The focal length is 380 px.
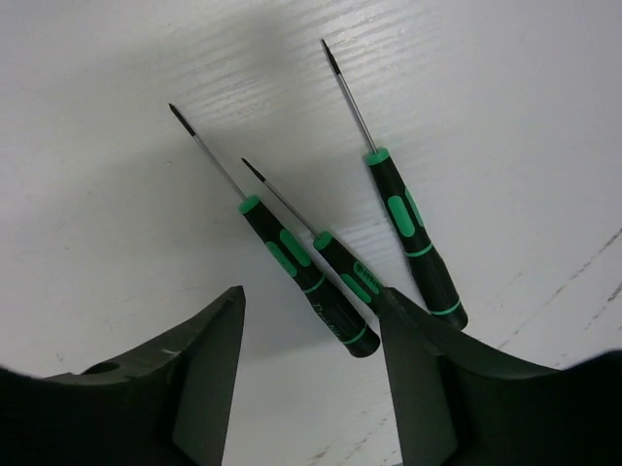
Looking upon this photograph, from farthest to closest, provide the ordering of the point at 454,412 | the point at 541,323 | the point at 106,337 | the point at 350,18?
the point at 541,323, the point at 106,337, the point at 350,18, the point at 454,412

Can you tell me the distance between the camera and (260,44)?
0.146 metres

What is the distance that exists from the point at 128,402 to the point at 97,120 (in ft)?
0.434

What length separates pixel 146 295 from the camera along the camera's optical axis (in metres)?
0.185

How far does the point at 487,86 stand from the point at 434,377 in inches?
5.14

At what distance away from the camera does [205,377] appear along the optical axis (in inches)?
3.75

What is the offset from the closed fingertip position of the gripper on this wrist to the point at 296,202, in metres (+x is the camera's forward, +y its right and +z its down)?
(0.023, -0.007, -0.038)

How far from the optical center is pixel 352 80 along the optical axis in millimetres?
154

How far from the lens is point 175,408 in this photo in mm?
75

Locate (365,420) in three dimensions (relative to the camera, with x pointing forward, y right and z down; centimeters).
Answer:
(23.2, 3.1, 11.3)

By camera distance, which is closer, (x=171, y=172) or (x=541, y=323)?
(x=171, y=172)

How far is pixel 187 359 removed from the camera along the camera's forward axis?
0.270 ft

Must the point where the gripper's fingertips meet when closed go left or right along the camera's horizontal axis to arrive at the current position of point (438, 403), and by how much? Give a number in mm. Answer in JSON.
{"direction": "right", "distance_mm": 27}

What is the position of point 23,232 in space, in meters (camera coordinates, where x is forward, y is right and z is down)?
(0.168, -0.130, -0.001)

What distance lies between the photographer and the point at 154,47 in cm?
14.3

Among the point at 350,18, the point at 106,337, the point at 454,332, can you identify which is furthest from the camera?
the point at 106,337

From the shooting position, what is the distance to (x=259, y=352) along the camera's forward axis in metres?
0.205

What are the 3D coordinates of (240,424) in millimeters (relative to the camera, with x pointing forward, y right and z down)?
(225, -45, 112)

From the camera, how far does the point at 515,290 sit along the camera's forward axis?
0.202 meters

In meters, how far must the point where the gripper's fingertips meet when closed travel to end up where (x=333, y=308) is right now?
0.035

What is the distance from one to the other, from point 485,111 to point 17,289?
228mm

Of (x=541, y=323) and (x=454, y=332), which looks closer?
(x=454, y=332)

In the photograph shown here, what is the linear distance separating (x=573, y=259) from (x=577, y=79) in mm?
90

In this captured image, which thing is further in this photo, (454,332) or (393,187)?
(393,187)

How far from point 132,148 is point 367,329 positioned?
0.442 ft

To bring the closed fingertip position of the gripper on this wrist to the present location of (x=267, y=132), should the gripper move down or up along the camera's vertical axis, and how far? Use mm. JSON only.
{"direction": "up", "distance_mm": 66}

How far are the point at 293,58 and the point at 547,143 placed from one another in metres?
0.119
